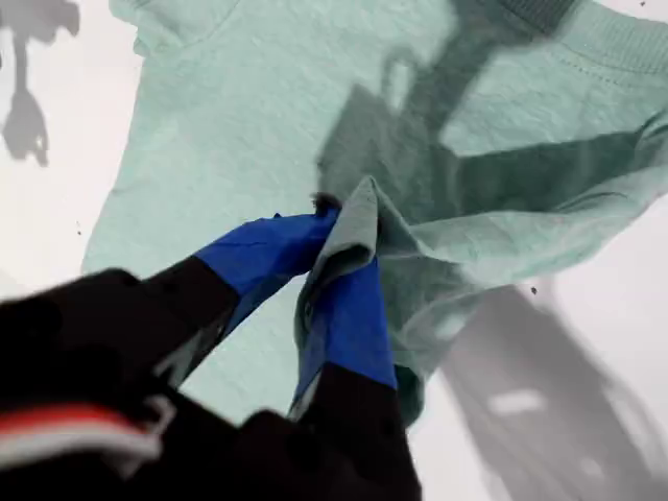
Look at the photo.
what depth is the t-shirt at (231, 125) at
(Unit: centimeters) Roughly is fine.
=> 27
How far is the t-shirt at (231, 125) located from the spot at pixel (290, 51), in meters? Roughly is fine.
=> 0.05
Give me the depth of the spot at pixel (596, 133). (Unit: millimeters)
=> 188
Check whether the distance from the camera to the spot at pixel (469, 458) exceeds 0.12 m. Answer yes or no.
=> Yes
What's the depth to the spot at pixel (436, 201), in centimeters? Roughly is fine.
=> 21
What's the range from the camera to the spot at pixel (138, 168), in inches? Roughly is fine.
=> 13
